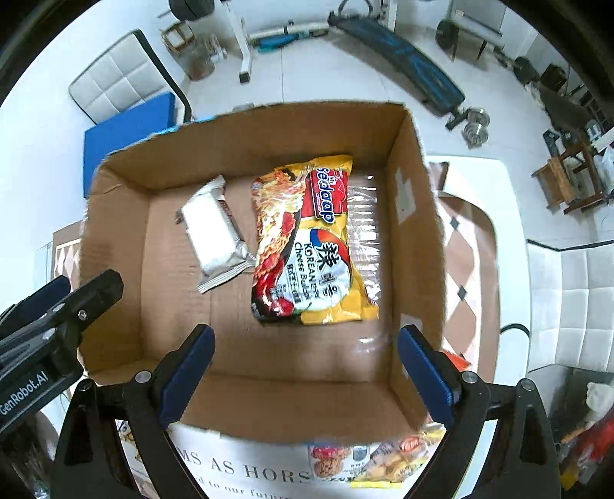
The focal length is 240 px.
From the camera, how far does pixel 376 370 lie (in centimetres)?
20.8

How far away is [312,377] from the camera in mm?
217

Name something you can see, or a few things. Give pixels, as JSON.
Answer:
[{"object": "white printed sheet", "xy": [250, 468]}]

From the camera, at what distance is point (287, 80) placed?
1.224 meters

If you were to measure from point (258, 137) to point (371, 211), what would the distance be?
13.1 centimetres

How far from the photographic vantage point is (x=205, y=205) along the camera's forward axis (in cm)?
22.9

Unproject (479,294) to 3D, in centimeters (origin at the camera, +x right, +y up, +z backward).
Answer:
(20.0, -3.9, -21.5)

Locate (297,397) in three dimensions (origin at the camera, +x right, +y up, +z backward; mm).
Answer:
(-5, -122, -187)

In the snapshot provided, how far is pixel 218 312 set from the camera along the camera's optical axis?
23.4 cm

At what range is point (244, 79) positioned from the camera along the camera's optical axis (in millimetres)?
1229

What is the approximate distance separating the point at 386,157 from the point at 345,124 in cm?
6.4

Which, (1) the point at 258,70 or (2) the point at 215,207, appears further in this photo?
(1) the point at 258,70

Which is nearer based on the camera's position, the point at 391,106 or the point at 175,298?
the point at 391,106

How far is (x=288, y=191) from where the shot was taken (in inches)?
8.18

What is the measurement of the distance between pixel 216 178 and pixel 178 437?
0.356m

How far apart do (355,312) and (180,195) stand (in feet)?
0.798

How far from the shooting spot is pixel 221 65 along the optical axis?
1.317 meters

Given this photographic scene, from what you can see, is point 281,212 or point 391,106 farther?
point 281,212
